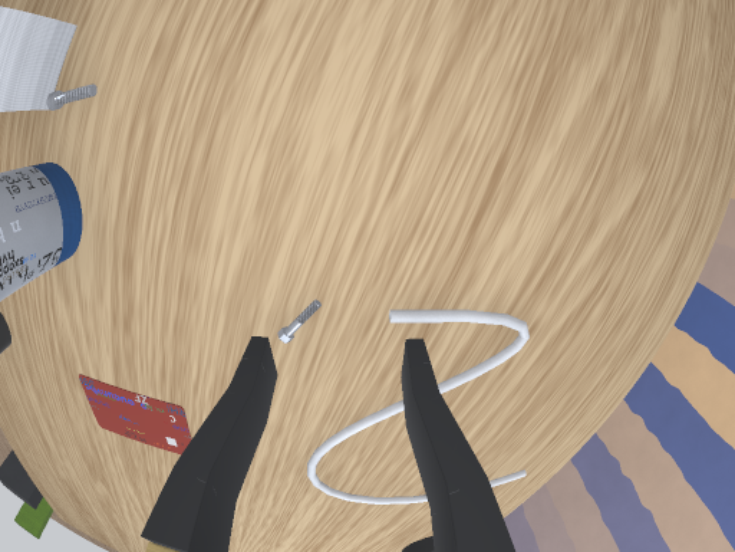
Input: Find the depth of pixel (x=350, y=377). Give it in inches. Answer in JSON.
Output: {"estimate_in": 6.2}
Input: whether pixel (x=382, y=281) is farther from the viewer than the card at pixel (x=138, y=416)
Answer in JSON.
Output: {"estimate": false}
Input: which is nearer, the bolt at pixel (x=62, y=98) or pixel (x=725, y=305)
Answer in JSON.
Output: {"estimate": "bolt at pixel (x=62, y=98)"}
